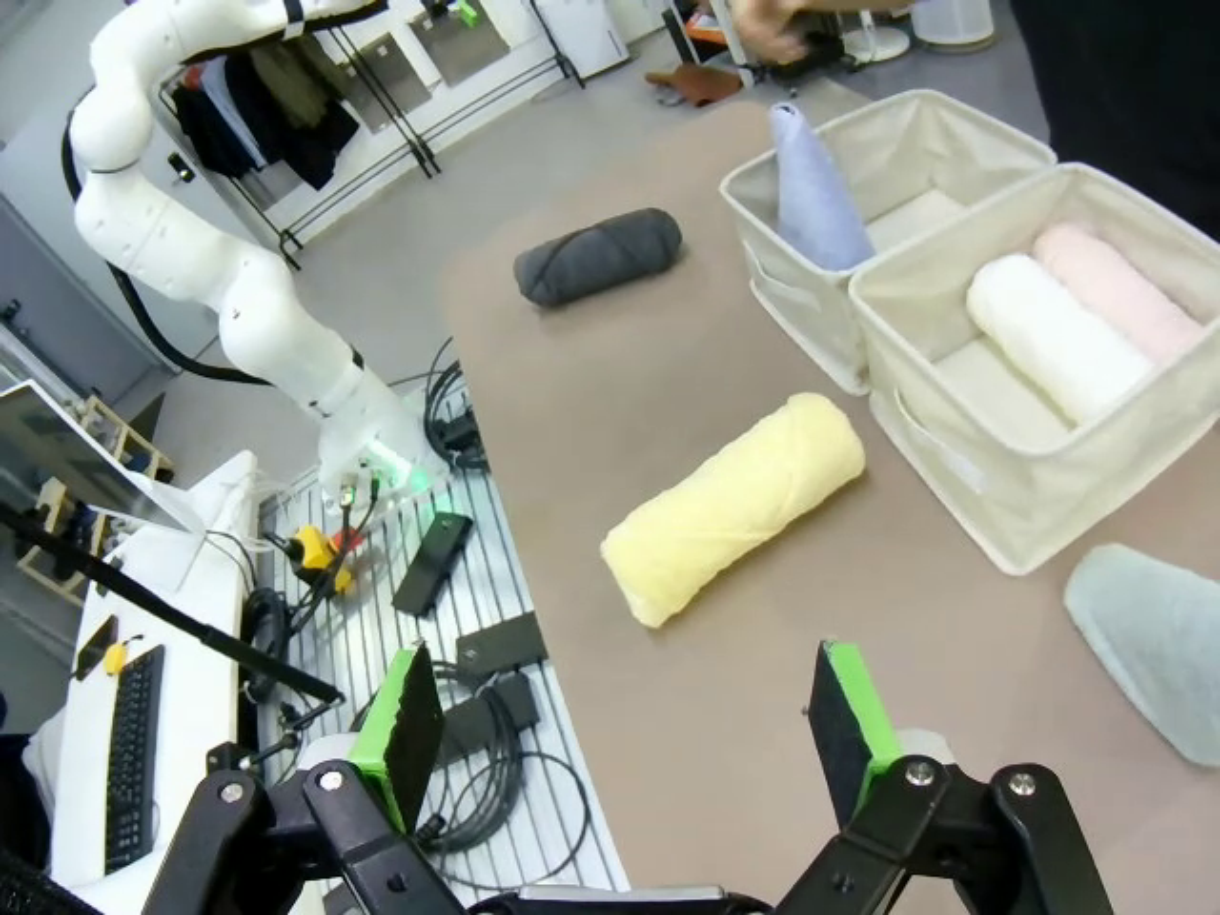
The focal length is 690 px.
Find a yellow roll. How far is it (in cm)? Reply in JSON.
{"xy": [772, 475], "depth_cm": 51.6}
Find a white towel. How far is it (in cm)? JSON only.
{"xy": [1057, 342], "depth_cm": 45.6}
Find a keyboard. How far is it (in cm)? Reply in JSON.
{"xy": [134, 732], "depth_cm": 86.8}
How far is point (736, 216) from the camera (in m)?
0.627
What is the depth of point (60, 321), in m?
3.623
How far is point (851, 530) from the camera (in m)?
0.535
